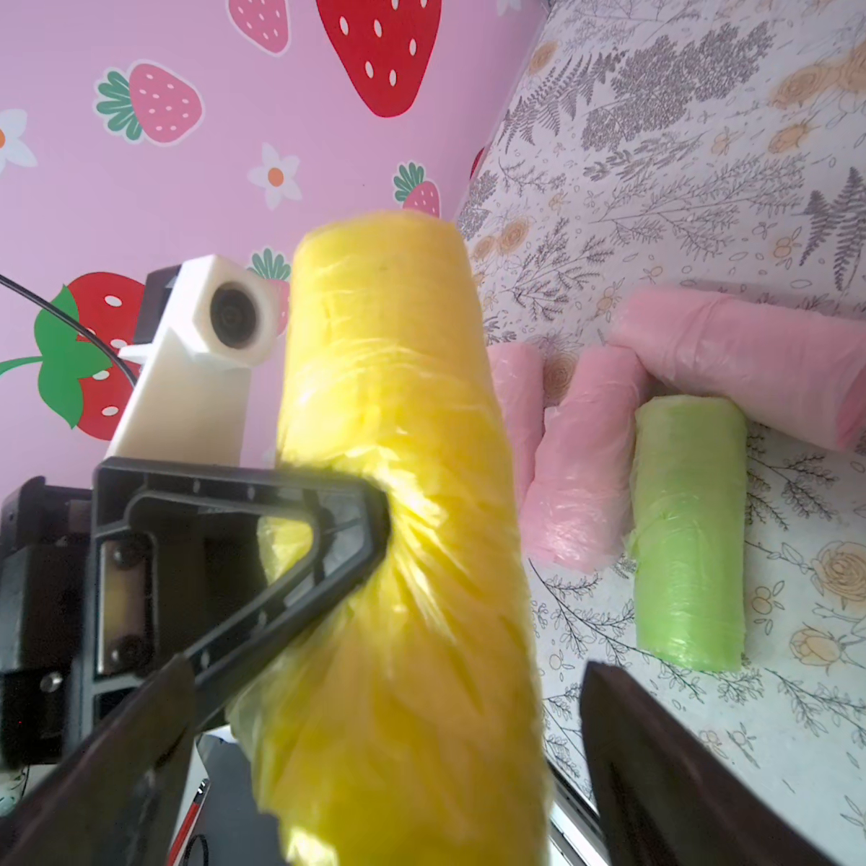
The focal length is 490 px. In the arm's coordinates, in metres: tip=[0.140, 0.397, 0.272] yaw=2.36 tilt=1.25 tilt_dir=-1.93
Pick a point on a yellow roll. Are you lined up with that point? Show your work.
Yellow roll: pixel (398, 401)
Where the gripper would land if it went straight down: (384, 701)
Error right in the image: about 0.020 m
Error up in the image: about 0.051 m
Image right, in the arm's axes = (cos(yaw), sin(yaw)) = (cos(2.36), sin(2.36)) = (-0.710, 0.704)
Image up, in the arm's axes = (-sin(yaw), cos(yaw)) = (-0.704, -0.710)
Move = error right * image right + error up * image up = 0.020 * (-0.710, 0.704) + 0.051 * (-0.704, -0.710) = (-0.050, -0.022) m
Target = tip + move = (0.140, 0.397) + (-0.050, -0.022) = (0.090, 0.375) m
Length of the move = sqrt((-0.050)^2 + (-0.022)^2) = 0.055 m
Lined up (within 0.02 m)? 0.055 >= 0.02, so no
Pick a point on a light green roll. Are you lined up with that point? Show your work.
Light green roll: pixel (691, 431)
Where the gripper would land if it went straight down: (384, 701)
Error right in the image: about 0.013 m
Error up in the image: about 0.141 m
Image right, in the arm's axes = (cos(yaw), sin(yaw)) = (cos(2.36), sin(2.36)) = (-0.710, 0.704)
Image up, in the arm's axes = (-sin(yaw), cos(yaw)) = (-0.704, -0.710)
Move = error right * image right + error up * image up = 0.013 * (-0.710, 0.704) + 0.141 * (-0.704, -0.710) = (-0.108, -0.091) m
Target = tip + move = (0.140, 0.397) + (-0.108, -0.091) = (0.032, 0.306) m
Length of the move = sqrt((-0.108)^2 + (-0.091)^2) = 0.141 m
Lined up (within 0.02 m)? 0.141 >= 0.02, so no
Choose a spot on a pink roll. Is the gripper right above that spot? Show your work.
Pink roll: pixel (807, 368)
Where the gripper would land if it went straight down: (384, 701)
Error right in the image: about 0.069 m
Error up in the image: about 0.149 m
Image right, in the arm's axes = (cos(yaw), sin(yaw)) = (cos(2.36), sin(2.36)) = (-0.710, 0.704)
Image up, in the arm's axes = (-sin(yaw), cos(yaw)) = (-0.704, -0.710)
Move = error right * image right + error up * image up = 0.069 * (-0.710, 0.704) + 0.149 * (-0.704, -0.710) = (-0.154, -0.057) m
Target = tip + move = (0.140, 0.397) + (-0.154, -0.057) = (-0.014, 0.340) m
Length of the move = sqrt((-0.154)^2 + (-0.057)^2) = 0.164 m
Lined up (within 0.02 m)? 0.164 >= 0.02, so no
